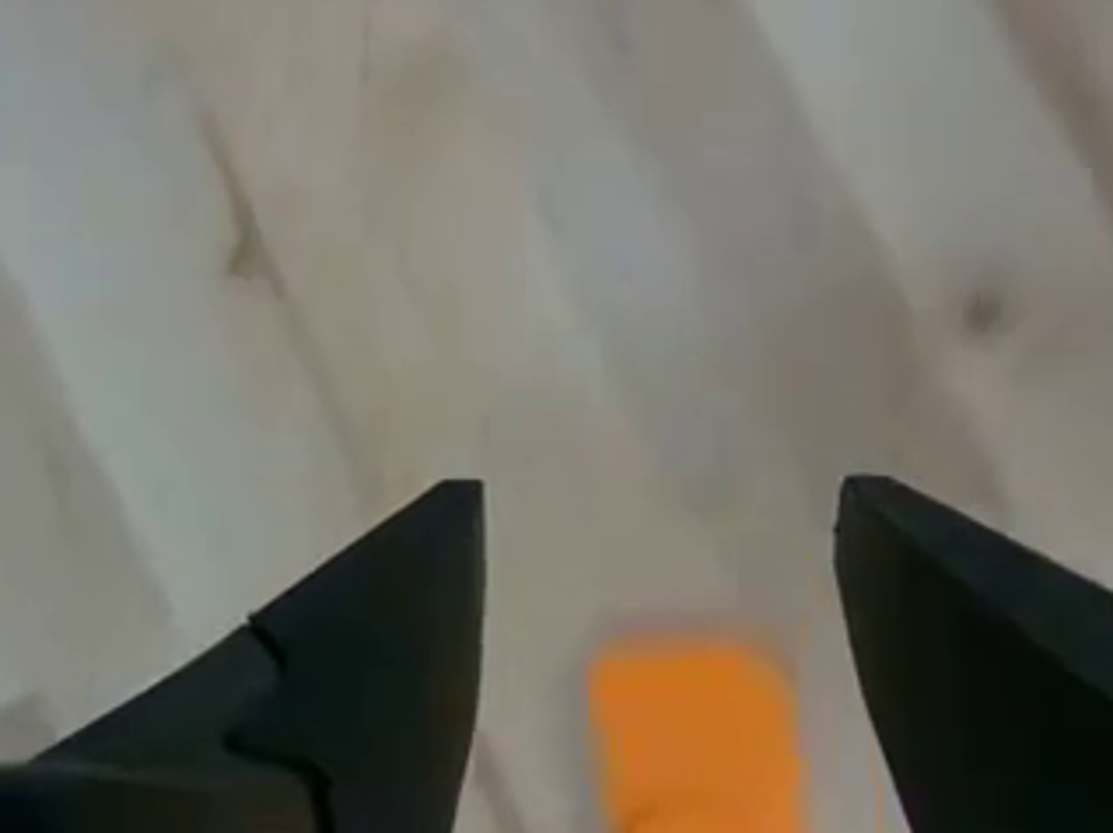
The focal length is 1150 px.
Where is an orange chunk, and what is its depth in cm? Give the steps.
Location: (701, 792)
Edge pixels: (607, 823), (802, 797)
Size in pixels = √((802 - 607)² + (823 - 797)²) = 197 px
Real size ≈ 3.1 cm
Distance = focal length × real size / size in pixels = 1150 × 3.1 / 197 = 18.1 cm
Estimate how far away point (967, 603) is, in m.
0.082
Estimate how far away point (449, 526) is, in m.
0.093
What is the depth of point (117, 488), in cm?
19.8
